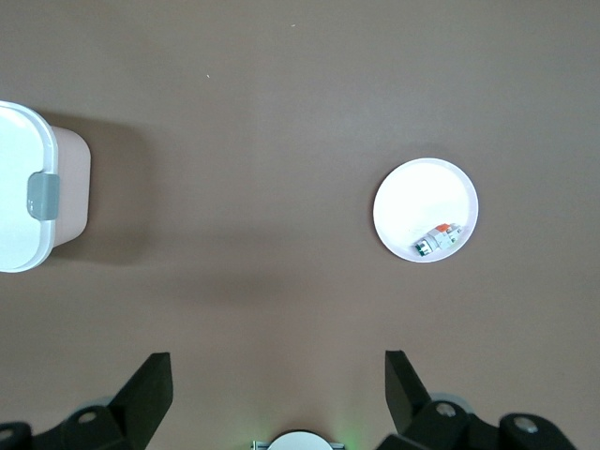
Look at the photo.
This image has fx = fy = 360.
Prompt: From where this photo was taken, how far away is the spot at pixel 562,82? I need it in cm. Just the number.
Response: 61.6

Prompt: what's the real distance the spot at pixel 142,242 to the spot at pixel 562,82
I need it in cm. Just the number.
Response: 79.4

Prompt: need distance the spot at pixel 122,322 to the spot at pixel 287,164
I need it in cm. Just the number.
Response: 43.5

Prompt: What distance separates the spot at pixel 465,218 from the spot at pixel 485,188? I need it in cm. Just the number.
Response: 6.4

